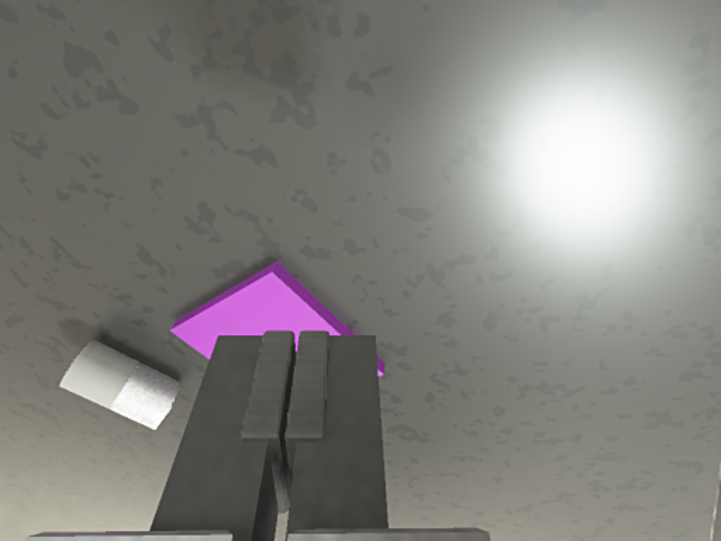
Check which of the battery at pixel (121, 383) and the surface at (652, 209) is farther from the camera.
The battery at pixel (121, 383), it's more distant.

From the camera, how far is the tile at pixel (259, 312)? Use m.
Roughly 0.19 meters.

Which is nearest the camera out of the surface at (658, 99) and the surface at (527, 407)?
That would be the surface at (658, 99).

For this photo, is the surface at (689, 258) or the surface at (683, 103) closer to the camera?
Looks like the surface at (683, 103).

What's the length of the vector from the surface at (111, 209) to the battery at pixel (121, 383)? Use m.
It's about 0.10 meters.

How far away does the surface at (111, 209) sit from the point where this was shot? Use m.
0.17 meters from the camera.

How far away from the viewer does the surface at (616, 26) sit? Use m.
It's 0.11 meters away.

